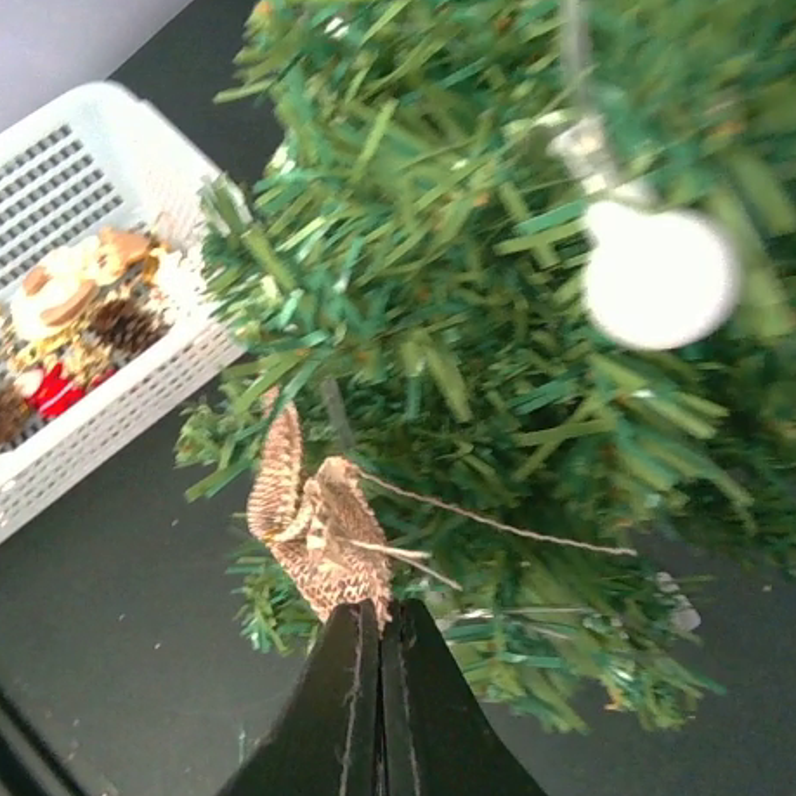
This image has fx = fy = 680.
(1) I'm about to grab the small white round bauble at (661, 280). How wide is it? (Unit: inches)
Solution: 0.6 in
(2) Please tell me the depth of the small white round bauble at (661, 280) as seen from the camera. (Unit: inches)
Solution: 2.9 in
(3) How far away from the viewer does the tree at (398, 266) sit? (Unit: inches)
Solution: 5.0 in
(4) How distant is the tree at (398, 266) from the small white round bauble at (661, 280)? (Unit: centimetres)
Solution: 5.9 cm
